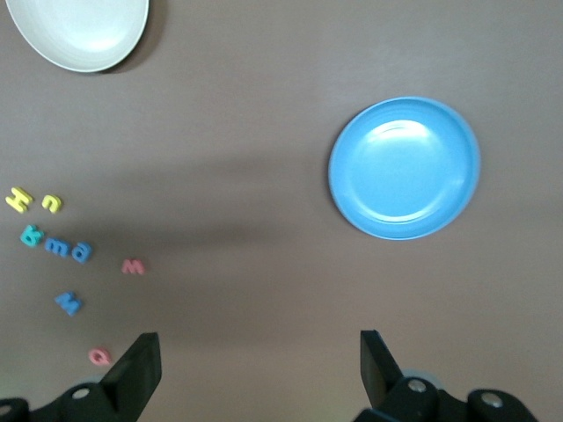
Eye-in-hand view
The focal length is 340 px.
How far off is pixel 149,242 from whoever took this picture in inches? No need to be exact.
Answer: 22
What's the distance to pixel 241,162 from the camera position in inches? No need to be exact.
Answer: 20
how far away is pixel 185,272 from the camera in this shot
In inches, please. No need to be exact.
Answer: 22
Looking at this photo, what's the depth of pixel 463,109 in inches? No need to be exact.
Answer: 18
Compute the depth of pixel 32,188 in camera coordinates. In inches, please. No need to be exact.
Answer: 22
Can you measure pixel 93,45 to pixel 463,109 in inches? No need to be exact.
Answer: 21
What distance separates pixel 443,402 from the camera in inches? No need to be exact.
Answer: 4
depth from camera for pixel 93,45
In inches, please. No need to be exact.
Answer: 19
